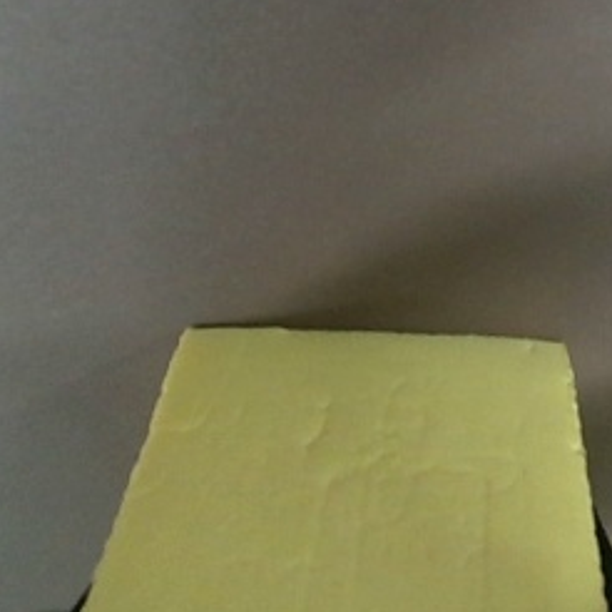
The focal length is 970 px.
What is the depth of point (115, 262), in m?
0.147
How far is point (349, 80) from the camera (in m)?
0.131
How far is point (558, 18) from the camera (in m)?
0.126
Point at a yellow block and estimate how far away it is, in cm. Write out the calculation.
Position in the image: (347, 585)
Edges: (105, 556), (595, 556)
Size in the image = 595 - 105 = 490 px
Actual size ~ 5.9 cm
Depth = focal length * actual size / size in the image = 970 * 5.9 / 490 = 11.7 cm
